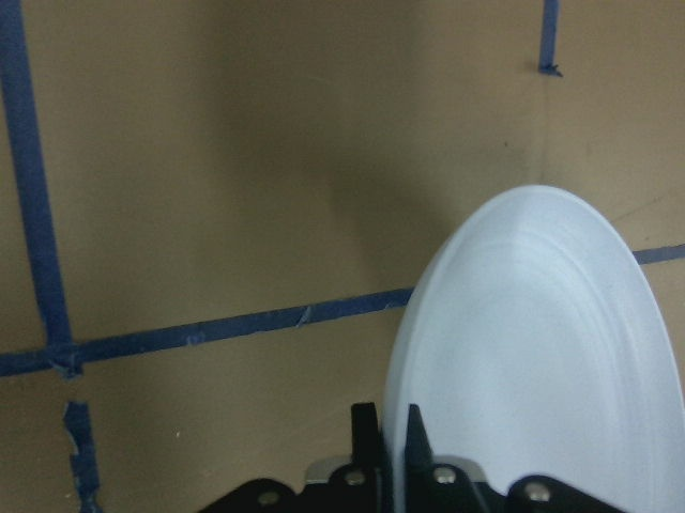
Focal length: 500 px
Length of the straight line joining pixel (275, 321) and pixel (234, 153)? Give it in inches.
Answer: 3.1
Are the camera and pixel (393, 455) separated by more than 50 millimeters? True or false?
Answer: true
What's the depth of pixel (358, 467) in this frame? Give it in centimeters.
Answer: 11.8
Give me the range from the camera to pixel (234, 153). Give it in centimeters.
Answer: 21.0
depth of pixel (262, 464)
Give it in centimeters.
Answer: 25.1
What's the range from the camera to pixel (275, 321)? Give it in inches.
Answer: 9.2
